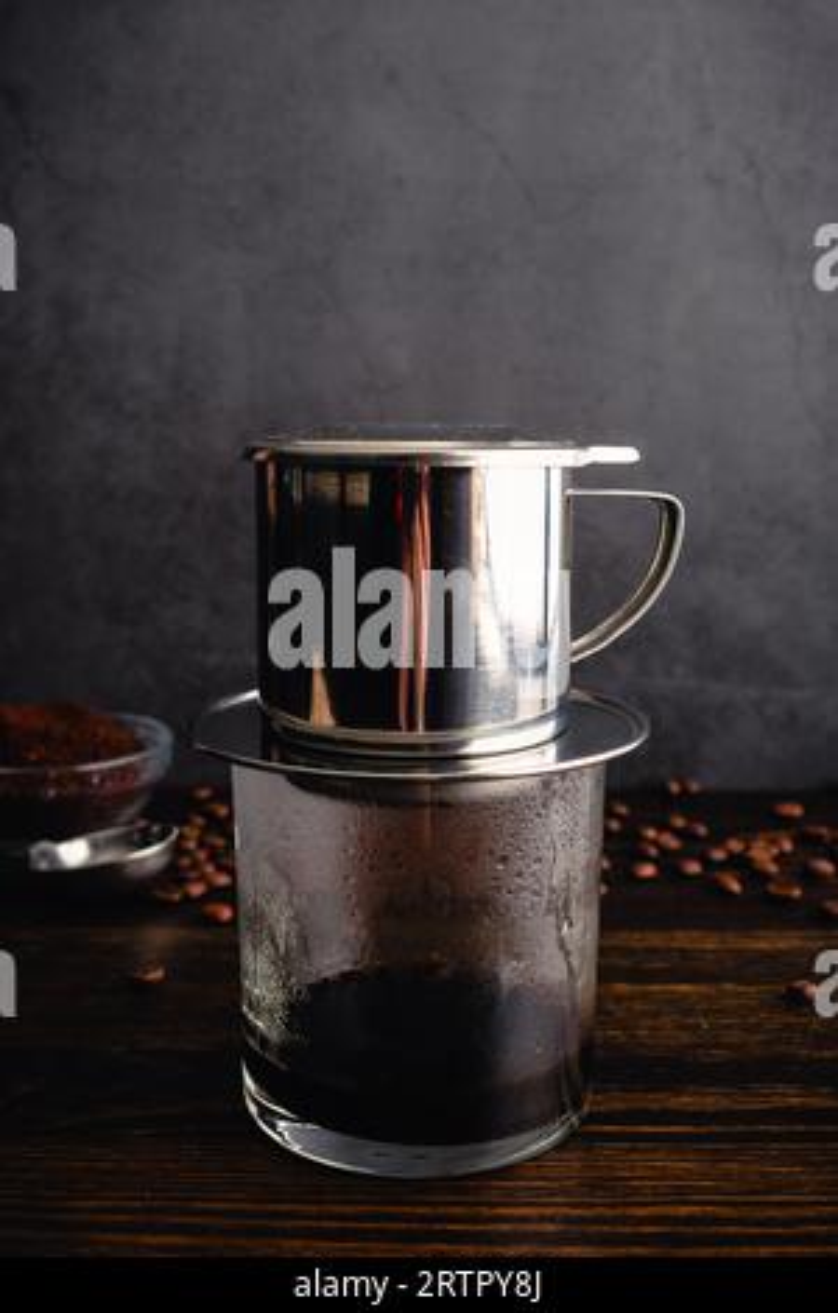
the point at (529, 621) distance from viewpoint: 16.7 inches
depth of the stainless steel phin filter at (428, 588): 16.2 inches
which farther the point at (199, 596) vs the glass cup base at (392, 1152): the point at (199, 596)
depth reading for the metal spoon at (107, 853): 23.5 inches
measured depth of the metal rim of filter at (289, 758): 16.5 inches
